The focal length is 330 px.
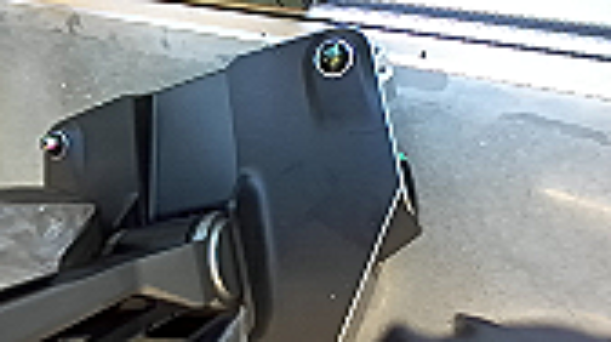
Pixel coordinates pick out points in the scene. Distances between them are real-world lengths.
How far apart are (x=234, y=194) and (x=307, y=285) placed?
16.6 centimetres

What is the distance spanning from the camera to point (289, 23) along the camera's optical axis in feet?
2.445

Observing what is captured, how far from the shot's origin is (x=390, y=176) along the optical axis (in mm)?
420

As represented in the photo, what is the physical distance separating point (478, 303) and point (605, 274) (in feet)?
0.708

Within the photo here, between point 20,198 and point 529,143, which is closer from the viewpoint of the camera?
point 20,198

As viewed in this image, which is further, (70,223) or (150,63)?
(150,63)

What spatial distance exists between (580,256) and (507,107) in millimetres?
301

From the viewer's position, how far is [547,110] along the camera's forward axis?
61.5cm

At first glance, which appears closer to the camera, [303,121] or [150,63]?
[303,121]

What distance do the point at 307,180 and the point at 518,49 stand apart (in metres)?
0.498

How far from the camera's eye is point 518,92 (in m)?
0.627

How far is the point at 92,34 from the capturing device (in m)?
0.911

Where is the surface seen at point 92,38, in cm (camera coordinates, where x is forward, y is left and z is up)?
(91.1, 59.1, 37.5)

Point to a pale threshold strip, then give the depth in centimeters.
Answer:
[474,49], 63.5 centimeters

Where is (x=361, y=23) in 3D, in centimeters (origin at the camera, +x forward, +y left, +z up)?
(70.6, -12.3, 32.1)

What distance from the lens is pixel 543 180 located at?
617 mm

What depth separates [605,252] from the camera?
57.9 cm

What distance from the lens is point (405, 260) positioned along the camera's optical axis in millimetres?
682
